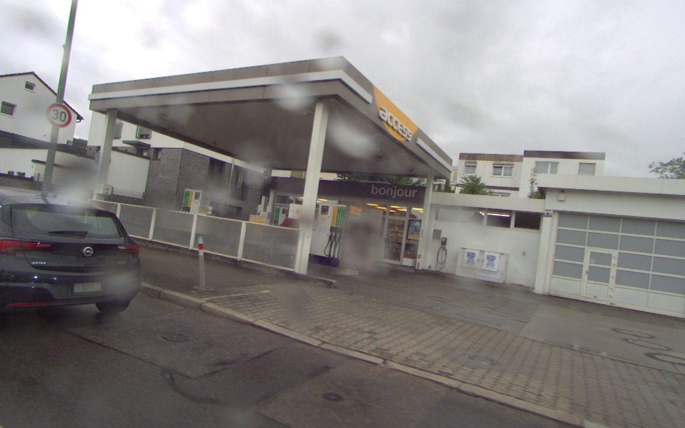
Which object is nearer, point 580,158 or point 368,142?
point 368,142

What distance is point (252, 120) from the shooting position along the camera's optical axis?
13.9 m

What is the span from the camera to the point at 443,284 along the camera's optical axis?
580 inches

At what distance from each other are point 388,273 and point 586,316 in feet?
22.6

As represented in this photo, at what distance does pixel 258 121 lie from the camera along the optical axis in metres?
14.0

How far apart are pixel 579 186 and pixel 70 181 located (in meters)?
24.3

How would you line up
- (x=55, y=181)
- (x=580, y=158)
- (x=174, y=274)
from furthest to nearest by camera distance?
(x=580, y=158)
(x=55, y=181)
(x=174, y=274)

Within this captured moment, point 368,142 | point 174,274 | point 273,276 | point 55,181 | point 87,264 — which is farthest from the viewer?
point 55,181

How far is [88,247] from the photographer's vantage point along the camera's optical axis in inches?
162

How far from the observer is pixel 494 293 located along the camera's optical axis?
14.2 metres

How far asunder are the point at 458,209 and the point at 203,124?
36.9 feet

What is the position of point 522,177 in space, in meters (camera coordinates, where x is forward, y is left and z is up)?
(37.91, -16.22, 3.15)

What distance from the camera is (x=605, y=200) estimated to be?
50.8 ft

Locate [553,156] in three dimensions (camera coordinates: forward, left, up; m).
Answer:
(37.05, -18.56, 4.87)

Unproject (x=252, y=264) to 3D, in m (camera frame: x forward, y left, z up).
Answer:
(10.55, 2.35, -1.26)

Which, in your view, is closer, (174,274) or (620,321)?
(174,274)

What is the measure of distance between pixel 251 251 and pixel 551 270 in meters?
12.0

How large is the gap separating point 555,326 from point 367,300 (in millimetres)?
4099

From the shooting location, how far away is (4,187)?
1912 centimetres

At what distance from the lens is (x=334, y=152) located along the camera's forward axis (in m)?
17.1

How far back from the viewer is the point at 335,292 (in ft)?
28.9

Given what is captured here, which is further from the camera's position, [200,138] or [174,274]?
[200,138]

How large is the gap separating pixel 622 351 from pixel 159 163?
24.8 meters
